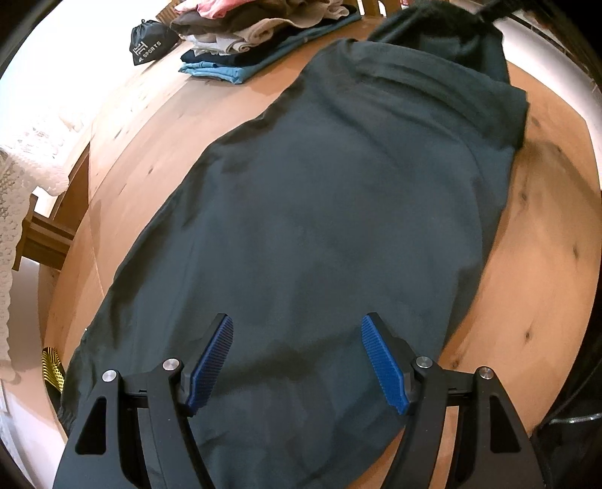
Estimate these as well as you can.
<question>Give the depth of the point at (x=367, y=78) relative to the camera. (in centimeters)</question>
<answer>about 18.7 centimeters</answer>
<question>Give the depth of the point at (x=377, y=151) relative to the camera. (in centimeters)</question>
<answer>about 16.2 centimeters</answer>
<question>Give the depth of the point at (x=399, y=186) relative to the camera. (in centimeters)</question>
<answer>about 14.9 centimeters</answer>
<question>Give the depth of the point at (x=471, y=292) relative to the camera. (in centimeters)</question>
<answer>about 11.4 centimeters</answer>
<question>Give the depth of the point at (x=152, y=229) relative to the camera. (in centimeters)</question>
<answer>about 19.5 centimeters</answer>
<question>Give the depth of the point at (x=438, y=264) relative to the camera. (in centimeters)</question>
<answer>about 12.4 centimeters</answer>
